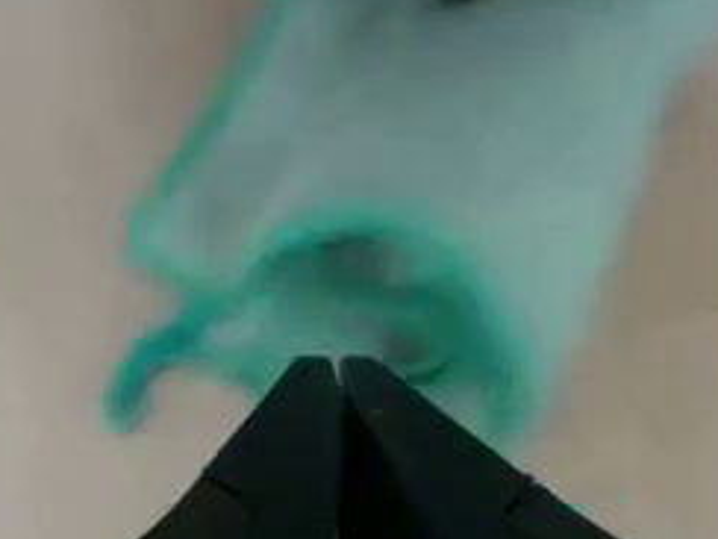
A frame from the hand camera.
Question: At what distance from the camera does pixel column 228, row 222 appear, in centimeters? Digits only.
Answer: 23.5

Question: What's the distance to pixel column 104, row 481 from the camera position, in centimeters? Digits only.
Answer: 22.1

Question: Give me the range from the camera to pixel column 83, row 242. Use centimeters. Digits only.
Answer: 24.1

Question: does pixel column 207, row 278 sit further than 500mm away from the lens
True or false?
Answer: false

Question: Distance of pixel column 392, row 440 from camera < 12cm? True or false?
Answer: true

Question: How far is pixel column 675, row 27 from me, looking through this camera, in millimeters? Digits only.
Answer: 244

